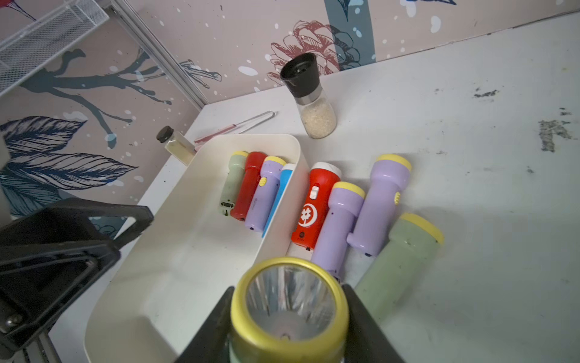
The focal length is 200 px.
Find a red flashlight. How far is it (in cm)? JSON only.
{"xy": [256, 156], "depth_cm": 38.5}
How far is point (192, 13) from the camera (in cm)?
55.0
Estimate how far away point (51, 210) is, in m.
0.17
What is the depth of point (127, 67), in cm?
61.4
